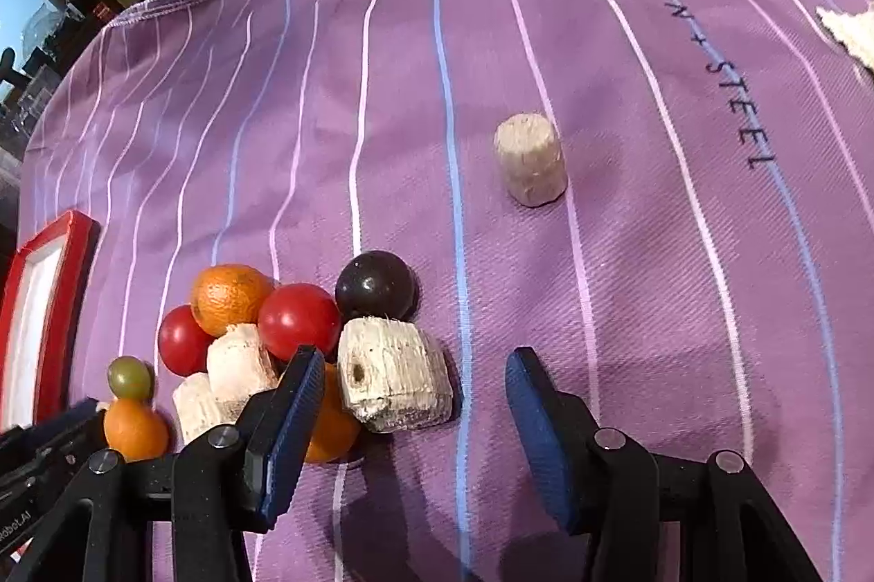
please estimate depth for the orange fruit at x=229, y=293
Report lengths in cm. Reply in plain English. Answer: That's 15.2 cm.
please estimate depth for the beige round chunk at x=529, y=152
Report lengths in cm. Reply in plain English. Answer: That's 13.0 cm.
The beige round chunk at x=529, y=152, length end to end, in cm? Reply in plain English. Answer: It's about 3.2 cm long.
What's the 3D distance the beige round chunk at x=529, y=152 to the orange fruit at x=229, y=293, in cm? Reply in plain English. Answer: I'd say 12.0 cm.
